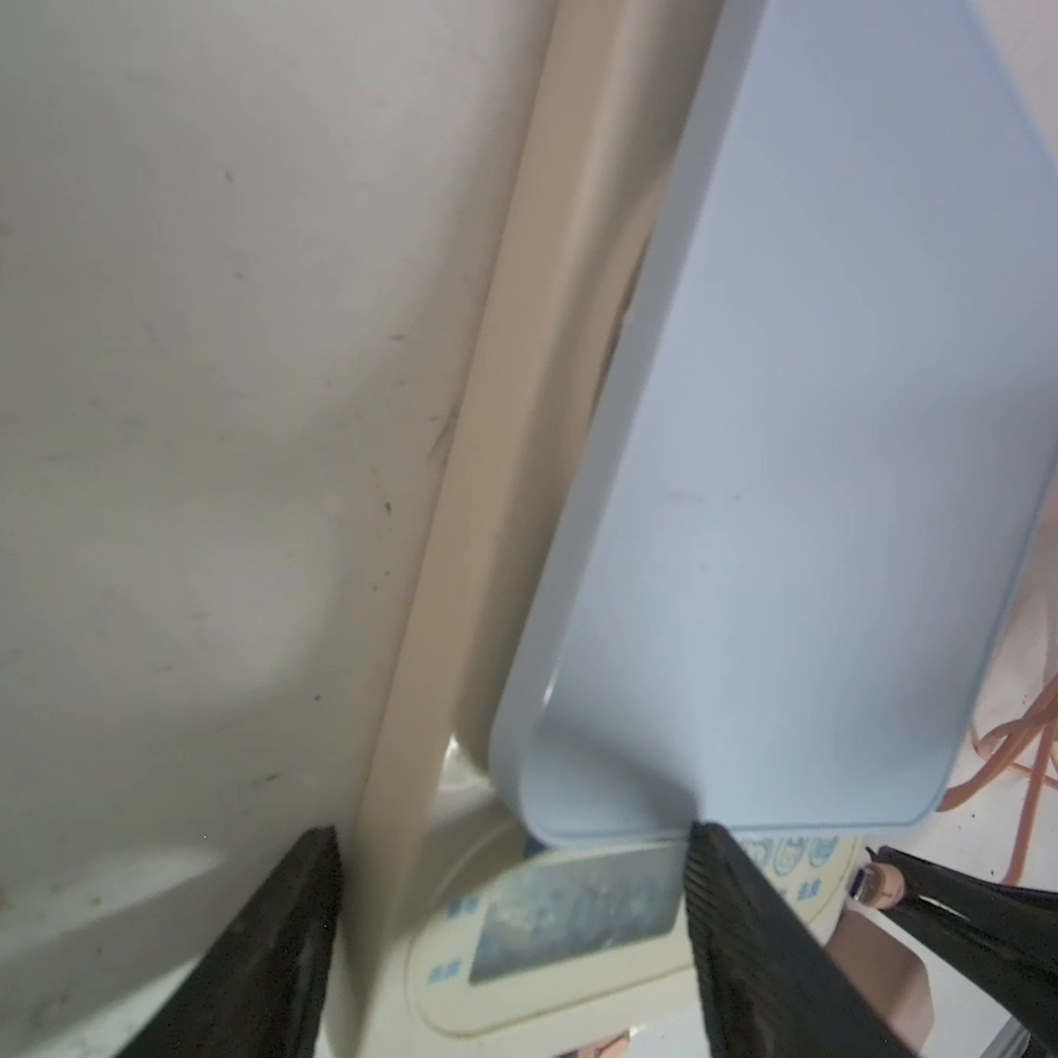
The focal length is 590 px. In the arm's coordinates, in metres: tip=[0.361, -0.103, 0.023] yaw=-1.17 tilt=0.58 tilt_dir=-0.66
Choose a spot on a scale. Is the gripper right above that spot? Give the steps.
Scale: at (512, 945)
Spot straight below the gripper: (518, 857)
Gap right in the picture ≈ -0.003 m
Gap up in the picture ≈ -0.011 m
Picture right, in the arm's axes = (cos(yaw), sin(yaw)) = (cos(-1.17), sin(-1.17)) = (0.390, -0.921)
Picture up, in the arm's axes = (-sin(yaw), cos(yaw)) = (0.921, 0.390)
Move = gap right × picture right + gap up × picture up = -0.003 × (0.390, -0.921) + (-0.011) × (0.921, 0.390) = (-0.011, -0.002) m
Goal = tip + move = (0.361, -0.103) + (-0.011, -0.002) = (0.350, -0.105) m
Distance to move = √((-0.011)² + (-0.002)²) = 0.011 m
Lined up (within 0.02 m)? 0.011 < 0.02, so yes
